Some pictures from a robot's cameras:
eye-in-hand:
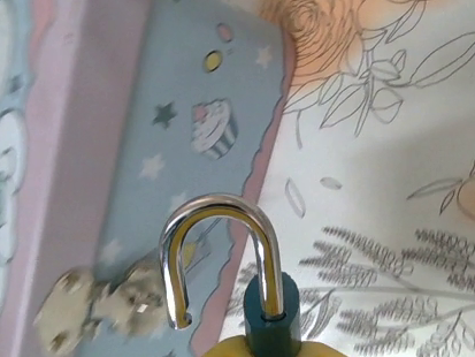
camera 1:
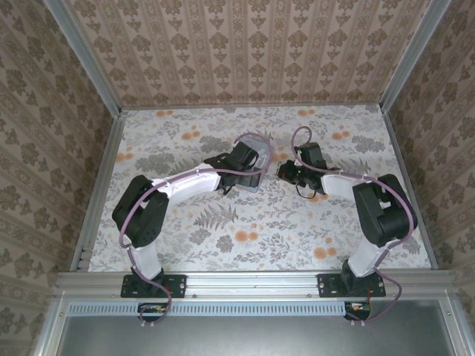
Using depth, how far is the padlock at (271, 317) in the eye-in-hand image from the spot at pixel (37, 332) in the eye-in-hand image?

5.7cm

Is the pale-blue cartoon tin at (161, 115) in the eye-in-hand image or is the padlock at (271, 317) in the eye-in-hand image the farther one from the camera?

the pale-blue cartoon tin

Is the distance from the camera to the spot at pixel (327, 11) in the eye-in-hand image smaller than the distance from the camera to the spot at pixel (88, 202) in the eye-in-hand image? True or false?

false

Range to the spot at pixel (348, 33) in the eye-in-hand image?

13.4cm

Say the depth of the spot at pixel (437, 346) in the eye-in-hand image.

11.0cm

